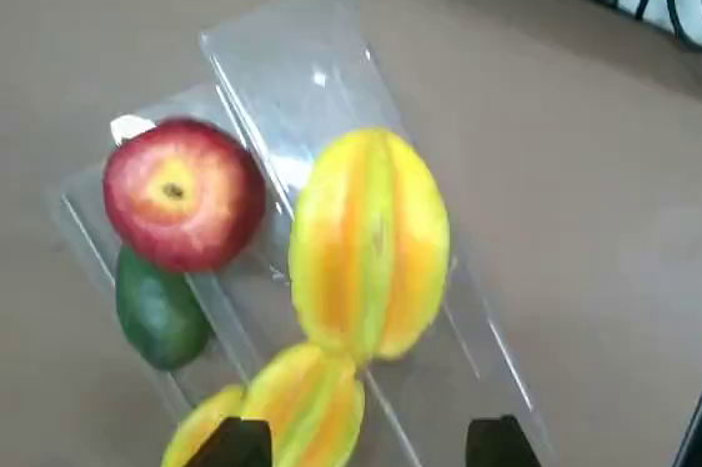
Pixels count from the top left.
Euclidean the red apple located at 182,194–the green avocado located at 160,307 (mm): 111
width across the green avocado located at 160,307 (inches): 2.0
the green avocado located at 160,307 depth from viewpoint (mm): 312
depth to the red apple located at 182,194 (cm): 23.4
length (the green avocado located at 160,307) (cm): 9.0
